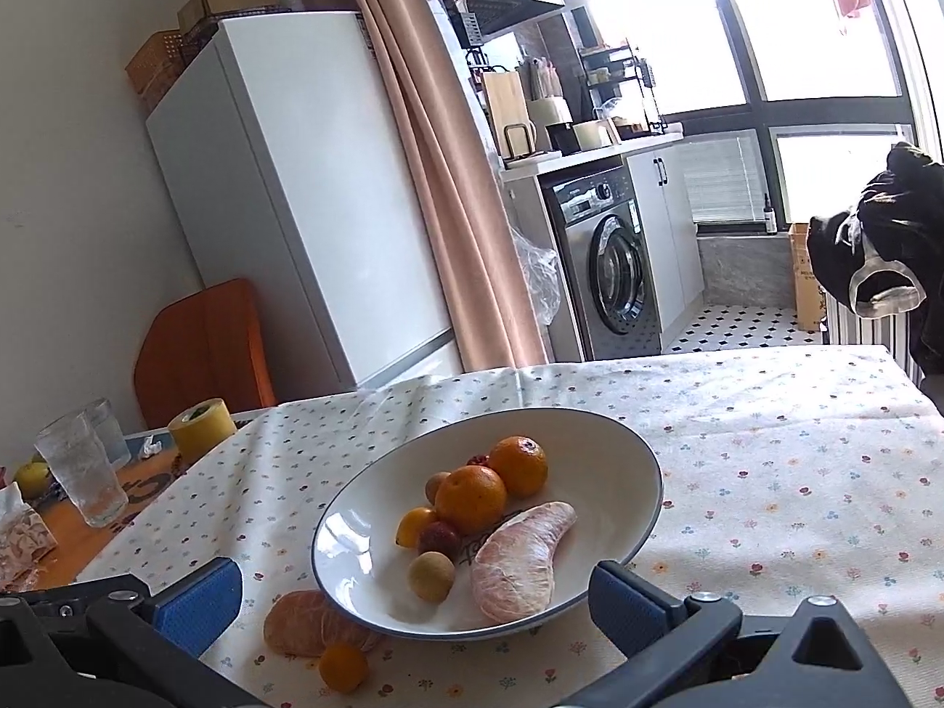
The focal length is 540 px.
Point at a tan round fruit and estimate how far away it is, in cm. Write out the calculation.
Pixel: (430, 574)
Endpoints: (409, 565), (451, 586)
Apparent size = sqrt((451 - 409)^2 + (586 - 565)^2) = 47 px
Real size: about 2.4 cm
Depth = focal length * real size / apparent size = 540 * 2.4 / 47 = 27.6 cm
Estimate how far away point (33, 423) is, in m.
1.099
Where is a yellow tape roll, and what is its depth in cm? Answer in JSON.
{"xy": [197, 430], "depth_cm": 60.1}
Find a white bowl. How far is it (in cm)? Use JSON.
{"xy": [604, 469], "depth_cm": 31.1}
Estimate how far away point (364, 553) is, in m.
0.323
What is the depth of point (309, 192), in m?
0.994
